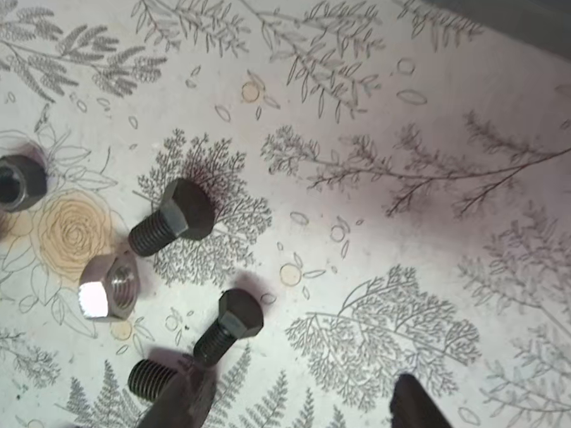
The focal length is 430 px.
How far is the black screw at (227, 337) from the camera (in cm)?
17.0
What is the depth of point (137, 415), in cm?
19.3
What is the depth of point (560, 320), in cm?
16.2
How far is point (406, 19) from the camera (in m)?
0.16
